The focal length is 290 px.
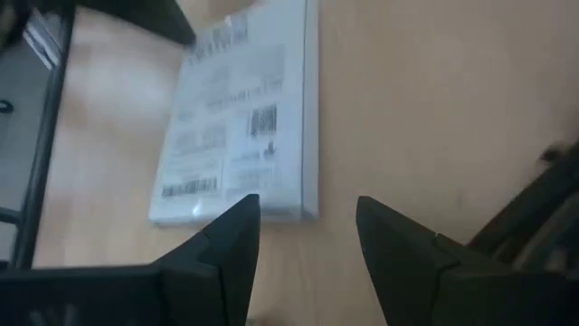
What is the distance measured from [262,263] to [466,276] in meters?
0.089

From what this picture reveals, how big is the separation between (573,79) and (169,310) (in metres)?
0.127

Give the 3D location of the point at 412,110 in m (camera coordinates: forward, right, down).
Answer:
(0.114, 0.048, -0.021)

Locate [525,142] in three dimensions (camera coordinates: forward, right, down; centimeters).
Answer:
(9.3, 7.6, -0.7)

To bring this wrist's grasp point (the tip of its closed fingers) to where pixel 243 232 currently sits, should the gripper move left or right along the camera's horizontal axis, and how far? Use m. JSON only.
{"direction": "left", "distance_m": 0.022}

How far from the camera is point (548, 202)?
8.3 centimetres

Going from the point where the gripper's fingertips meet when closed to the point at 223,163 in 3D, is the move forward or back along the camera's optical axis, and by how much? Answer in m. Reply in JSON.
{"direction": "forward", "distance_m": 0.024}

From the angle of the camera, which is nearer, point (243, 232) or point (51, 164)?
point (243, 232)

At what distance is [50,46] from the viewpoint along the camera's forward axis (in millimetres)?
303

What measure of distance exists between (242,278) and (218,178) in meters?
0.065

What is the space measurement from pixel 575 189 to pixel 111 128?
0.260 meters

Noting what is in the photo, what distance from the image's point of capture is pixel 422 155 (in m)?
0.108

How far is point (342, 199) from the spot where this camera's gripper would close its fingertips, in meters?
0.015

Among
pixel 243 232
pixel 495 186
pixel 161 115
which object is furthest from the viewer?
pixel 161 115

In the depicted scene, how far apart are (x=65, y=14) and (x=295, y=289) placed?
395 millimetres

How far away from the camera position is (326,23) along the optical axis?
5.77 inches

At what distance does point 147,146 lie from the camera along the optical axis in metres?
0.193

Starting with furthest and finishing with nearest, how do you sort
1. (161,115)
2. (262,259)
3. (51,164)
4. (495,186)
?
(51,164) → (161,115) → (262,259) → (495,186)

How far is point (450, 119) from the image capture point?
10.6cm

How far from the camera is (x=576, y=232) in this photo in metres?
0.079

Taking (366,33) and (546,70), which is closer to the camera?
(546,70)

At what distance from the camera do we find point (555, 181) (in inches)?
3.27

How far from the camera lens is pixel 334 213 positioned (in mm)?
118

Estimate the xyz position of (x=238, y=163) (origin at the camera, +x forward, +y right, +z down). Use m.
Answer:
(0.128, -0.022, 0.000)

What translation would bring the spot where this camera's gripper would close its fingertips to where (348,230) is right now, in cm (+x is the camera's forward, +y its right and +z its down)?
(0.4, 1.3, 0.7)

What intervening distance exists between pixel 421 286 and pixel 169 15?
6.94 inches
